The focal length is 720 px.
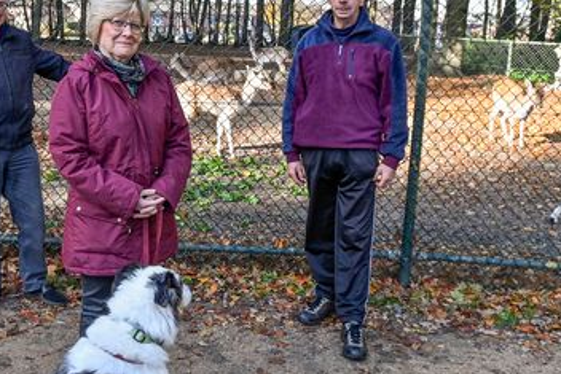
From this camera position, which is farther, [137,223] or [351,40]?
[351,40]

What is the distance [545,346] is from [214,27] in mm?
5920

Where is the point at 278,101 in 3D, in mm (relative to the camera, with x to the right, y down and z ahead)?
(-57, -1294, 11048)

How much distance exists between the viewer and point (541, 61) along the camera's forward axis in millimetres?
16247

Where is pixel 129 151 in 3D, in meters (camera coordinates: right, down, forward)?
(-0.68, -0.16, 3.21)

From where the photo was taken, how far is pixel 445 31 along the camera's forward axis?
12116 millimetres

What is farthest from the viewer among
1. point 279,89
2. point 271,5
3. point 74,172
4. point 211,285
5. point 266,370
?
point 279,89

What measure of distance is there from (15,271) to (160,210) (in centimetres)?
251

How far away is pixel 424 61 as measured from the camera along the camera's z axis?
506 centimetres

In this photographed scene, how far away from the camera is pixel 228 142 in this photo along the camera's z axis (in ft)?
31.2

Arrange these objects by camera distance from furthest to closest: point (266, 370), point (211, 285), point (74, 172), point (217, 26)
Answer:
point (217, 26), point (211, 285), point (266, 370), point (74, 172)

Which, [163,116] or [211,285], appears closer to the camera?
[163,116]

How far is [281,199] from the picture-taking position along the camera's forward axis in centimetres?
746

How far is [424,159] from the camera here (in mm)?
10137

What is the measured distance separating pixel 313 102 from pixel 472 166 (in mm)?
5991

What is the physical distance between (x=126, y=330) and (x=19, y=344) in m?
1.91

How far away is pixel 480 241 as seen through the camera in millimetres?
6408

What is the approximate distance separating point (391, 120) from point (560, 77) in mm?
10282

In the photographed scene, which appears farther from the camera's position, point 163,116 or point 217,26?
point 217,26

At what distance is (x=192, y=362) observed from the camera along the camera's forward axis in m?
4.17

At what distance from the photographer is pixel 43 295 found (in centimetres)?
484

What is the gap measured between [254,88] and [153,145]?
662 centimetres

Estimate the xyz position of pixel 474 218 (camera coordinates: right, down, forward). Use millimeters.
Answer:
(1800, 307, 7122)
